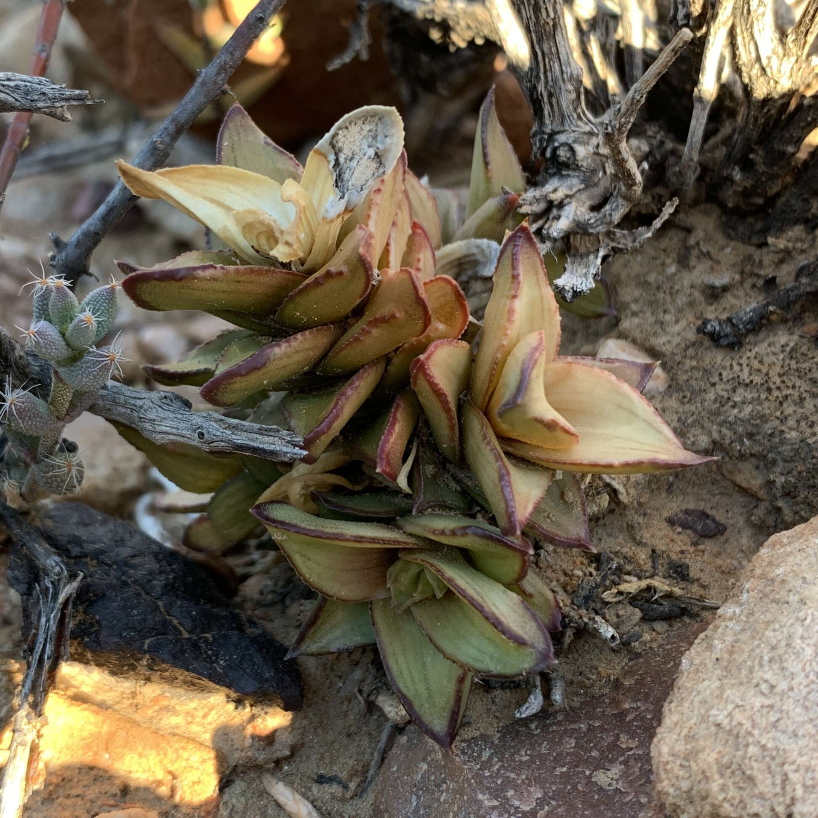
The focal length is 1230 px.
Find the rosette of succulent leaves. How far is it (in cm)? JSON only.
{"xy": [394, 397], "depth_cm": 22.9}
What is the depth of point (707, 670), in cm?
20.2
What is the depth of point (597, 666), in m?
0.231
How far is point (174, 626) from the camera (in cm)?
24.1
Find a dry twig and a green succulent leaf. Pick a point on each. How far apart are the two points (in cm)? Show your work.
Dry twig: at (192, 425), depth ~ 22.0 cm
Green succulent leaf: at (209, 284), depth ~ 21.2 cm
Offset in the image plane ~ 2.5 cm
Depth offset = 22.0 - 21.2 = 0.8 cm
Total distance = sqrt(offset in the image plane**2 + depth offset**2) = sqrt(2.5**2 + 0.8**2) = 2.6 cm
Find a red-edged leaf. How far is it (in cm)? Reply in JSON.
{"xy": [606, 426], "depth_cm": 21.6}
